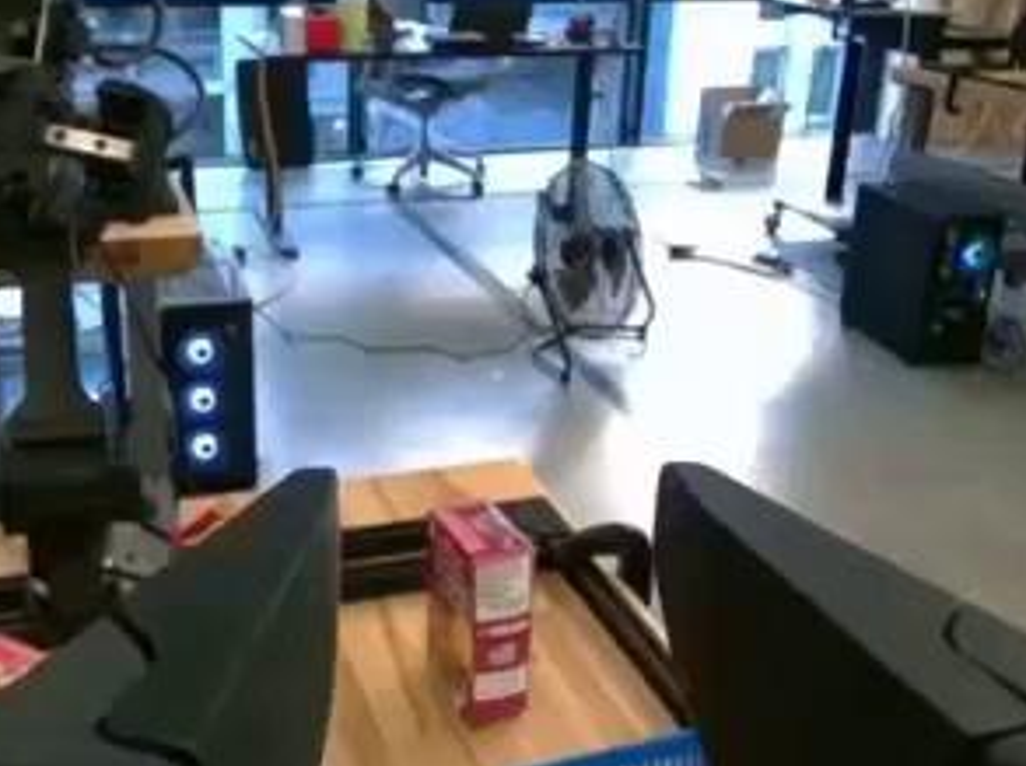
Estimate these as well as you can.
Input: Looking at this photo, what's the depth of the red cereal box located at [477, 547]? Report lengths in centimetres. Round it. Leave out the unit.
Output: 69
